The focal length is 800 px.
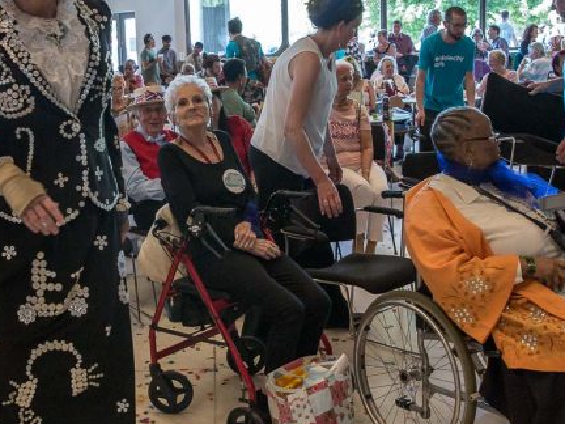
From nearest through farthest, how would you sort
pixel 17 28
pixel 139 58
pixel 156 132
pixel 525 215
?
pixel 17 28, pixel 525 215, pixel 156 132, pixel 139 58

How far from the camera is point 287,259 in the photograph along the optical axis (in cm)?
308

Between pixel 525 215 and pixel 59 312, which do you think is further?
pixel 525 215

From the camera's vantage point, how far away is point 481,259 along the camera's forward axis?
2.43 meters

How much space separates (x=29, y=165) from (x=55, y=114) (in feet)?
0.48

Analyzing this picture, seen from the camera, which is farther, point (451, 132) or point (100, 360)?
point (451, 132)

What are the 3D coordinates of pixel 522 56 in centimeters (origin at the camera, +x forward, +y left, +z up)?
(1207, -353, 229)

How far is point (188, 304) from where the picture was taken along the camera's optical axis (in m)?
3.08

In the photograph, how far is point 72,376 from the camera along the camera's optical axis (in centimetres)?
214

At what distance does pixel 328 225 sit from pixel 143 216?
100 centimetres

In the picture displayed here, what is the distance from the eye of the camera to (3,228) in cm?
203

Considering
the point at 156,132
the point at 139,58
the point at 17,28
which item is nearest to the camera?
the point at 17,28

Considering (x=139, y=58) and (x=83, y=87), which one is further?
(x=139, y=58)

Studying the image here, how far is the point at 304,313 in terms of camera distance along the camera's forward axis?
287 cm

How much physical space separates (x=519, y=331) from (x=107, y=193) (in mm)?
1223

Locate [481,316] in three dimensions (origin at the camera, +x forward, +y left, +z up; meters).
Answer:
(2.38, -0.58, -0.30)

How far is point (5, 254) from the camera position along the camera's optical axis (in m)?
2.03

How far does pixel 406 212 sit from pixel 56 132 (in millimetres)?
1154

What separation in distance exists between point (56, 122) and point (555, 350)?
4.85 ft

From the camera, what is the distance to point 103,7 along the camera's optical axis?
7.17 ft

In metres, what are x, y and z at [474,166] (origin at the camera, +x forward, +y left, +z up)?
(2.58, -0.60, 0.14)

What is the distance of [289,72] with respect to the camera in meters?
3.23

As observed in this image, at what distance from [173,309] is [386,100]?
581cm
